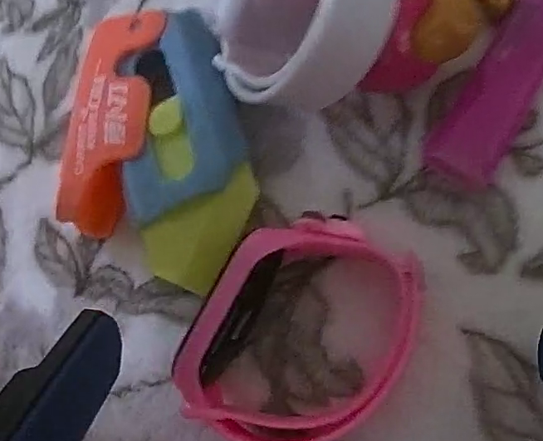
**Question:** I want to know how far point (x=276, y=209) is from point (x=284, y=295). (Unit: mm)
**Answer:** about 24mm

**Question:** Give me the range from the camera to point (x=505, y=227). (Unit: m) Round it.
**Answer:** about 0.13m

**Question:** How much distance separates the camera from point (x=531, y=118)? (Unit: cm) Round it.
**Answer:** about 13cm

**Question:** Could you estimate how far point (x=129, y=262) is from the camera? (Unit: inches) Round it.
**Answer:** about 6in

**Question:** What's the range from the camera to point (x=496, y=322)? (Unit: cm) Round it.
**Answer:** about 12cm

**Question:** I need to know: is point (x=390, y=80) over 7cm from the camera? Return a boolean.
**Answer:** true

